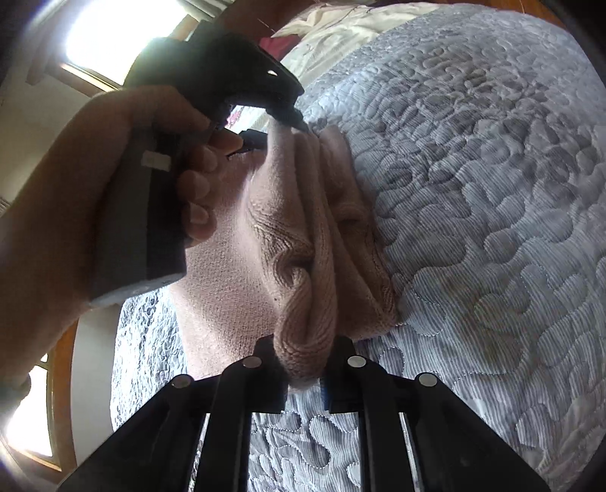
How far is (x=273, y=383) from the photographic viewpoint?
0.073 metres

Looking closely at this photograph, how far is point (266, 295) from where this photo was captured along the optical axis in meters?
0.158

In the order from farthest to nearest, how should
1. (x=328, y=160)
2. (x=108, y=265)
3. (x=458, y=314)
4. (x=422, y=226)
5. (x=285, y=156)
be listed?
(x=328, y=160) > (x=285, y=156) > (x=422, y=226) > (x=458, y=314) > (x=108, y=265)

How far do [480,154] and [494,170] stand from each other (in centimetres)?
1.9

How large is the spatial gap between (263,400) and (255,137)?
0.234 metres

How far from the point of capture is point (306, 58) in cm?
53.7

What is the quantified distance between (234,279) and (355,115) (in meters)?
0.236

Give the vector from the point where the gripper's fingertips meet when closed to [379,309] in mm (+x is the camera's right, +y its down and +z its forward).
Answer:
(46, -5, 7)

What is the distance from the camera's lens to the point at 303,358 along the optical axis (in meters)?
0.079

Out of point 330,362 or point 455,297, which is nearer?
point 330,362

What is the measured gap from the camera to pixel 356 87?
265 millimetres

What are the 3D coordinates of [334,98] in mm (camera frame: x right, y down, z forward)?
(49, -249, 302)

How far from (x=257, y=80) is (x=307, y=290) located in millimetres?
135

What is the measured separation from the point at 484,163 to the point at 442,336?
4.85 inches

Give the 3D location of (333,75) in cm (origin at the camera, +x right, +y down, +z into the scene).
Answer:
(6.1, -36.1, 35.4)

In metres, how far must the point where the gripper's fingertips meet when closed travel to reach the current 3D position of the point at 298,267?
0.036

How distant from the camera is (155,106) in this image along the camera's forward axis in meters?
0.077

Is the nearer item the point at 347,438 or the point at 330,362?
the point at 330,362

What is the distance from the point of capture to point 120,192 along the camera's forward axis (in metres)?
0.069

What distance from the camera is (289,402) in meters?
0.166

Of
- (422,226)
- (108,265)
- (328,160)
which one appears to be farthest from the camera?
(328,160)

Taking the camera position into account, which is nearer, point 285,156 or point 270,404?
point 270,404

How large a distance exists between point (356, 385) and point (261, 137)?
23.6cm

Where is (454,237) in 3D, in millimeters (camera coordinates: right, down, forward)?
(96, -13, 126)

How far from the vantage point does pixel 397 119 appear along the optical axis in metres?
0.193

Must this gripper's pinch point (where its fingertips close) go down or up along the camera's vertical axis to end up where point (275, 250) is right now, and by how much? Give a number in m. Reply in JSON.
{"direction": "up", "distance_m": 0.040}

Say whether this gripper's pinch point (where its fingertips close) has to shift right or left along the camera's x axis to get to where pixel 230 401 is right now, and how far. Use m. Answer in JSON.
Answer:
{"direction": "left", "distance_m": 0.022}
